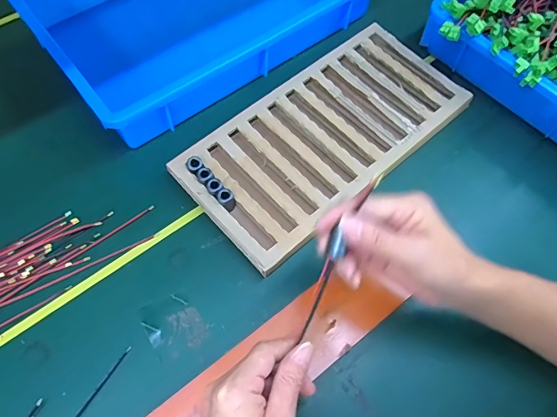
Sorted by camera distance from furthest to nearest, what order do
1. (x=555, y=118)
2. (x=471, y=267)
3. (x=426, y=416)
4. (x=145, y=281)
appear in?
(x=555, y=118) → (x=145, y=281) → (x=426, y=416) → (x=471, y=267)

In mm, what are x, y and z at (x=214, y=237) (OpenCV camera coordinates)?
(-73, 33, 474)

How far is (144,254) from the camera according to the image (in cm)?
46.2

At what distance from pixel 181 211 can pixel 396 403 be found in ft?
0.997

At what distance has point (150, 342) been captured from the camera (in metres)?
0.425

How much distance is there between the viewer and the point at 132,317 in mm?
434

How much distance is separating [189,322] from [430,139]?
0.358m

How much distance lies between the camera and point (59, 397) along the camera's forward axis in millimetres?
399

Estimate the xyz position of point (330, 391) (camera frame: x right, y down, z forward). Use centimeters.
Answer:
(5.1, 17.8, 41.0)

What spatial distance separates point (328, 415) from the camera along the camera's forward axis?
0.402 meters

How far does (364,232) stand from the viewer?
333 millimetres

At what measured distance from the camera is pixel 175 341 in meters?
0.427

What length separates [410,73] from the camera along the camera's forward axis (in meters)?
0.556

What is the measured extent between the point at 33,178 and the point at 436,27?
531 mm

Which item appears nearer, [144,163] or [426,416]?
[426,416]

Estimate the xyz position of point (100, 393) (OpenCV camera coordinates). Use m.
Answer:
(-0.171, 0.178, 0.405)

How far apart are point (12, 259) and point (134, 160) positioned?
0.168m

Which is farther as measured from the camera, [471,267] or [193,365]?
[193,365]

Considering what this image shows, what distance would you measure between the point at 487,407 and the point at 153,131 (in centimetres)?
46.8

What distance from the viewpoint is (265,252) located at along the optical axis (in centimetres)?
44.4

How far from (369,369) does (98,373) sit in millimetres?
267

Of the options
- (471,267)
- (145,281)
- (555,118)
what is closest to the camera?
(471,267)
